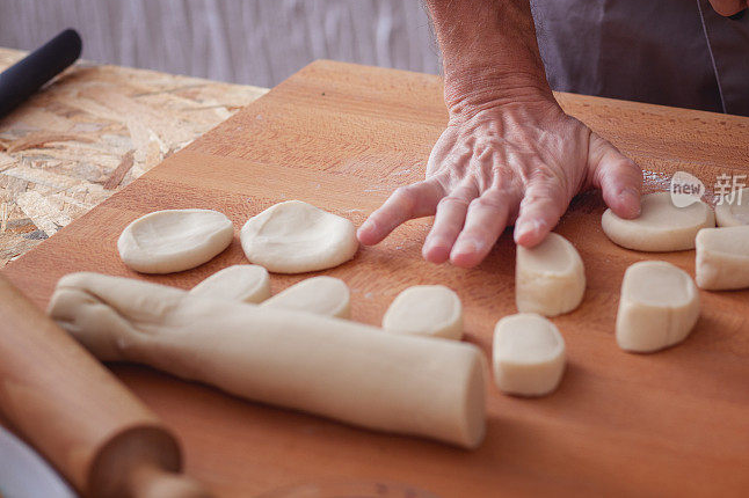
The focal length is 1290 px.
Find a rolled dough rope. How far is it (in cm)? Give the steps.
Position in the image: (282, 357)
Endpoints: (52, 301), (484, 405)
Apparent span = √((484 − 52)² + (405 − 301)²) = 444 px
Real span ≈ 23.3 cm
Depth = focal length × real span / apparent span = 1290 × 23.3 / 444 = 67.7 cm
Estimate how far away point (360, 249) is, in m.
0.833
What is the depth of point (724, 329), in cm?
74.7
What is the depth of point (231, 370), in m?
0.684
